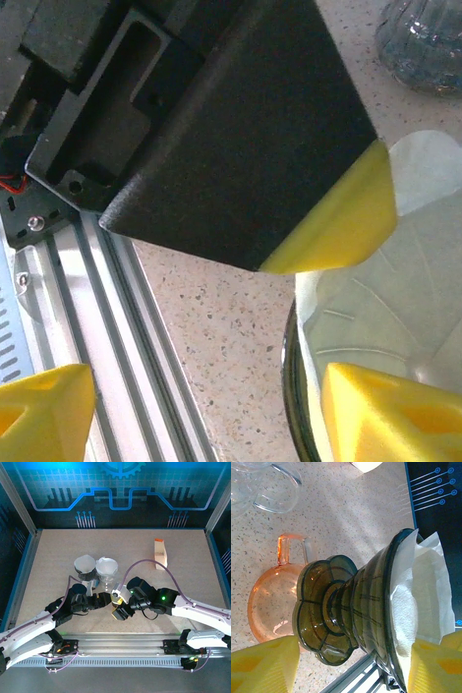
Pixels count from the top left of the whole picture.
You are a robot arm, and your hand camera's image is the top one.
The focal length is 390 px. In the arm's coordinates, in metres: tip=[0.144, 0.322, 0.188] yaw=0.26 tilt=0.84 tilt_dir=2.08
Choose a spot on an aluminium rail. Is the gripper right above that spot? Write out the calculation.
Aluminium rail: at (112, 324)
Spot straight below the gripper: (275, 378)
Offset right in the picture ≈ -0.122 m
Offset up in the picture ≈ 0.042 m
Picture right, in the arm's axes = (cos(yaw), sin(yaw)) = (cos(0.26), sin(0.26)) = (0.966, 0.257)
Picture up, in the arm's axes = (-sin(yaw), cos(yaw)) = (-0.257, 0.966)
Move = offset right · picture right + offset up · picture up = -0.122 · (0.966, 0.257) + 0.042 · (-0.257, 0.966) = (-0.129, 0.009) m
Target = tip + move = (0.144, 0.322) + (-0.129, 0.009) = (0.015, 0.331) m
Distance to move = √((-0.129)² + 0.009²) = 0.129 m
Lined up (within 0.02 m)? 0.129 ≥ 0.02, so no
